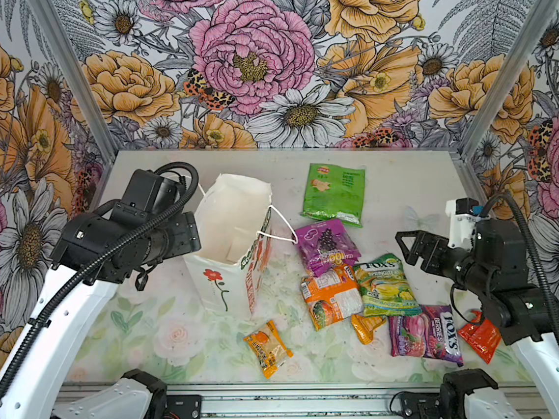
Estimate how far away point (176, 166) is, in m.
0.569
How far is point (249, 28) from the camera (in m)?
0.953
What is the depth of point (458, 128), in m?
1.222
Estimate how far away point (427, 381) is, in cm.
80.7
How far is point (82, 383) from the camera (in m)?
0.795
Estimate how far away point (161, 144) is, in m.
1.246
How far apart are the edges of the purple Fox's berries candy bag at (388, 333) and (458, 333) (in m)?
0.152
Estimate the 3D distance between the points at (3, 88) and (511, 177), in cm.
128.3
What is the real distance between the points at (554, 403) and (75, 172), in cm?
112.0
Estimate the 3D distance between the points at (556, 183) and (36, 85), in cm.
125.7
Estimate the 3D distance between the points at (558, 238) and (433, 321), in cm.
36.8
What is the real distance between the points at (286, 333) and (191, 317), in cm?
22.8
